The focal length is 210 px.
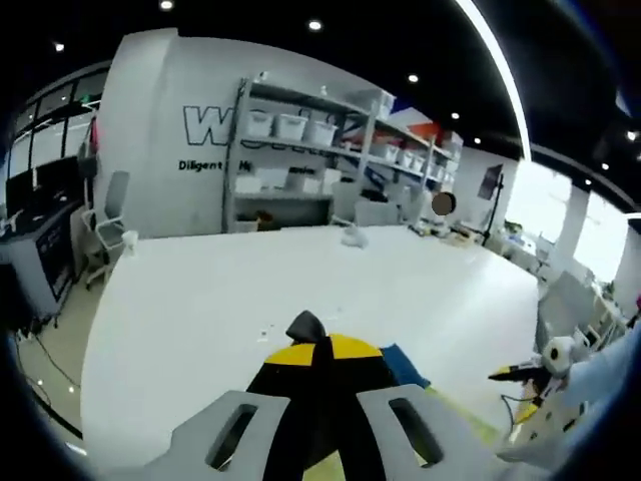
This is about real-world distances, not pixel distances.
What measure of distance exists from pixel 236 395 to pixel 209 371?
376mm

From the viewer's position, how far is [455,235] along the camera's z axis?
153.6 cm

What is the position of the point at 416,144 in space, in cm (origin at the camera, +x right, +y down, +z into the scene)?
(172.4, -178.2, 343.7)

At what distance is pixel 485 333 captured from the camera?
19.96 inches

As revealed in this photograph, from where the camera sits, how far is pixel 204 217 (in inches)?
89.54

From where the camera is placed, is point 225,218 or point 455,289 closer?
point 455,289

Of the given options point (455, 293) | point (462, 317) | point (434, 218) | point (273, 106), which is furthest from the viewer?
point (273, 106)

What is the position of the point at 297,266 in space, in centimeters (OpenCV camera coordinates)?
(-9.4, 9.3, 75.4)

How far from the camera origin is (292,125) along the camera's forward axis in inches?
71.79

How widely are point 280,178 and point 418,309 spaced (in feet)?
6.778

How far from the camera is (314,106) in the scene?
2263 mm

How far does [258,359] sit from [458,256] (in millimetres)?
1280

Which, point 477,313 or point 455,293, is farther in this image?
point 455,293

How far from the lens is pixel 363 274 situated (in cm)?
78.1

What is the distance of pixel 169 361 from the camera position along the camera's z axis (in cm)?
28.9

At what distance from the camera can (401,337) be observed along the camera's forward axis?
491 mm

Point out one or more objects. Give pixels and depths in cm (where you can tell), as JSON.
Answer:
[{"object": "grey wall", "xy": [170, 130], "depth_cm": 162.9}, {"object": "shelves", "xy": [299, 149]}]

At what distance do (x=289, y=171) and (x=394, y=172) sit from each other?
81.17 inches
